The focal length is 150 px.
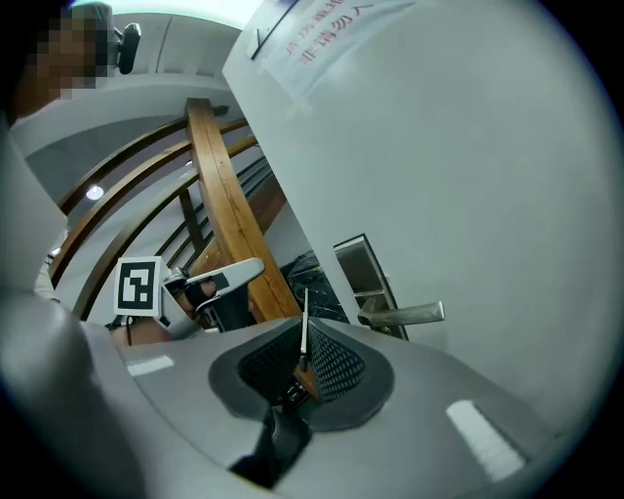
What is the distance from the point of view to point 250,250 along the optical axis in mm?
546

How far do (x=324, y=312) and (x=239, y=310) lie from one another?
1.02m

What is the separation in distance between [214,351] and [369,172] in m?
0.25

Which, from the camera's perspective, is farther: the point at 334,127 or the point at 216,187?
the point at 216,187

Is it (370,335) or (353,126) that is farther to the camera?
(353,126)

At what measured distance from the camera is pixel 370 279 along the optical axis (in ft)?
0.82

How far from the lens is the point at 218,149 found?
1.885ft

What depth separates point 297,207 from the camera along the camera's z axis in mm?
319

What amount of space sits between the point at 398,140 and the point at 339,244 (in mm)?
195

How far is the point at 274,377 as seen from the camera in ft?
0.23

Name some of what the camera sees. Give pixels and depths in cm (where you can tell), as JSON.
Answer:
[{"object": "key blade", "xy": [304, 319]}, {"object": "lock plate", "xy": [361, 271], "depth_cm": 25.9}]

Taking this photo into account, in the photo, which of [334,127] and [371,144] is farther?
[334,127]

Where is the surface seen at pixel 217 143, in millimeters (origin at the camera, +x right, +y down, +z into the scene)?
(-473, -522, 578)

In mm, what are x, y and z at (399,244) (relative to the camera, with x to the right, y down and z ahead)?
(134, -5, 206)

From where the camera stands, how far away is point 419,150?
144 mm

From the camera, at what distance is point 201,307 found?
143 mm

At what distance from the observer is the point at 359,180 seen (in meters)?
0.21

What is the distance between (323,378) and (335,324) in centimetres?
3.7
